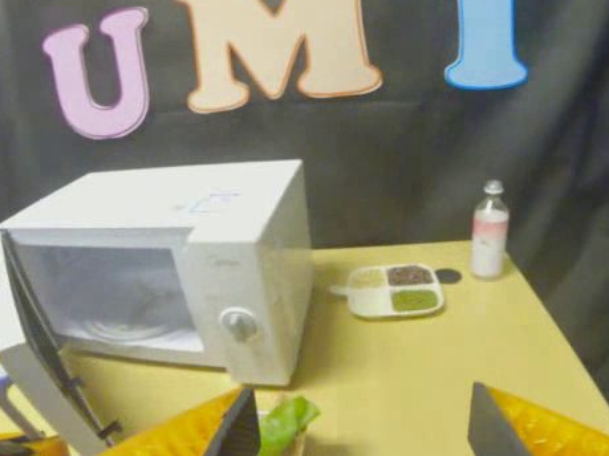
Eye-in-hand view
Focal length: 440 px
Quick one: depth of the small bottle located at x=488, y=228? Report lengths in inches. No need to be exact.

I'd estimate 26 inches.

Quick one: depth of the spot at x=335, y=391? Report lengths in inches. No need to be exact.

I'd estimate 20 inches.

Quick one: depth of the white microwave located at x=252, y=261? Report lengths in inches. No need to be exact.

I'd estimate 17 inches.

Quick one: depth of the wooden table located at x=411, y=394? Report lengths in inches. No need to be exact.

I'd estimate 19 inches.

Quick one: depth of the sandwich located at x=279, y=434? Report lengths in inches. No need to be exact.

I'd estimate 13 inches.

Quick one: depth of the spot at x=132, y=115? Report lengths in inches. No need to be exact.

I'd estimate 31 inches.

